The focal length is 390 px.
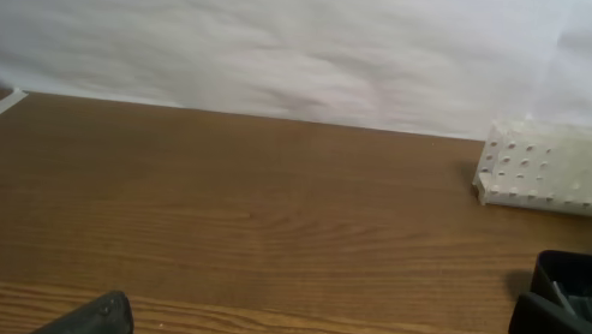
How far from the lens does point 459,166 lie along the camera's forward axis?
21.22 inches

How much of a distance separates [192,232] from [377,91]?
1.192 feet

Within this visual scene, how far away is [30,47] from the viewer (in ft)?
2.107

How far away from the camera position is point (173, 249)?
368 millimetres

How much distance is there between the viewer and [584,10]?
51.3cm

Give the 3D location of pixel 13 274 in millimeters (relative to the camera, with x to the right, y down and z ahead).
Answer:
(-235, 90, 335)

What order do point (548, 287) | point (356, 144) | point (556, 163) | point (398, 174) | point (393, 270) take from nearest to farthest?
point (548, 287)
point (393, 270)
point (556, 163)
point (398, 174)
point (356, 144)

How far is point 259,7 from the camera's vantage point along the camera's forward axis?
56.2 centimetres

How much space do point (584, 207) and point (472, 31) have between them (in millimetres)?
278

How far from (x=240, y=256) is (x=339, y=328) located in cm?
11.5

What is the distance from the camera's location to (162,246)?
0.371m

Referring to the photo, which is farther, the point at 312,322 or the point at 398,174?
the point at 398,174

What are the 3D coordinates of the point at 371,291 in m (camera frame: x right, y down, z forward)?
(0.066, 0.108, 0.334)

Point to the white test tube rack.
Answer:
(567,171)

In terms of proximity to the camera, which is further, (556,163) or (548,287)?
(556,163)

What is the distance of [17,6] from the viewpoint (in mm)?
612

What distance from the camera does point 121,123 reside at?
1.966ft

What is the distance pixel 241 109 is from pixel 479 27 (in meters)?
0.380
